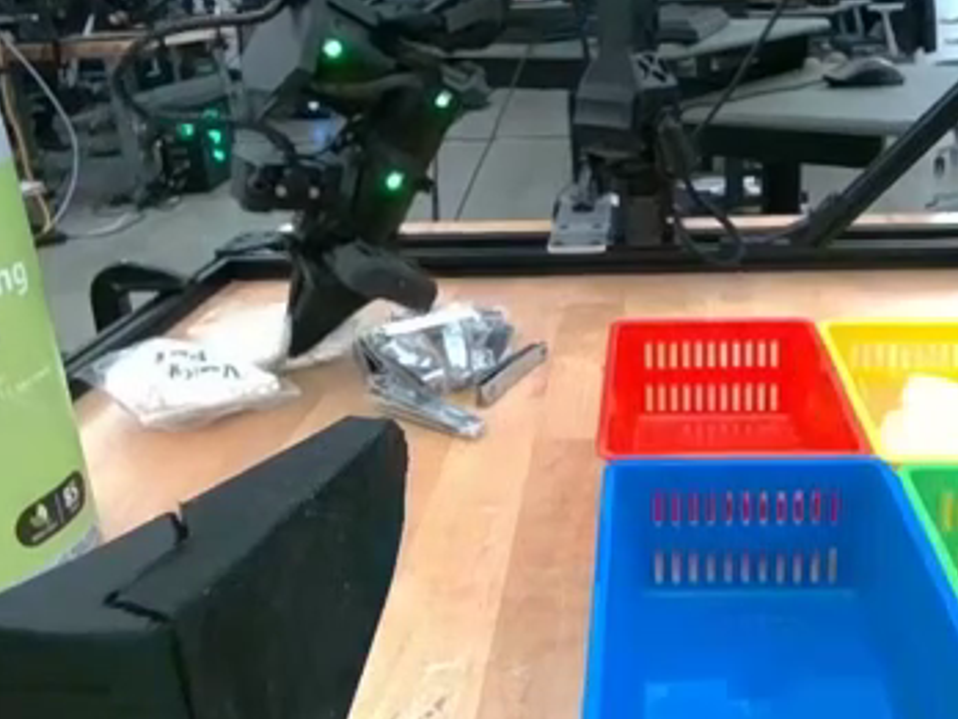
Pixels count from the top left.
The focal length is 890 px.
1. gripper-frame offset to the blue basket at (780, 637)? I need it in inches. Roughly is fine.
2 in right, 8 in down, 8 in forward.
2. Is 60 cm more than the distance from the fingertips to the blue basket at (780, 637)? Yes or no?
Yes.
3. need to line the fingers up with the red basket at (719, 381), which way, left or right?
Right.
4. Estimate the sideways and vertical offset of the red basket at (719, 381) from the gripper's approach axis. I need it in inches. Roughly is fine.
2 in right, 8 in down.
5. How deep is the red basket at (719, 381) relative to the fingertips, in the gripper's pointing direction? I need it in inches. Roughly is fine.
16 in.
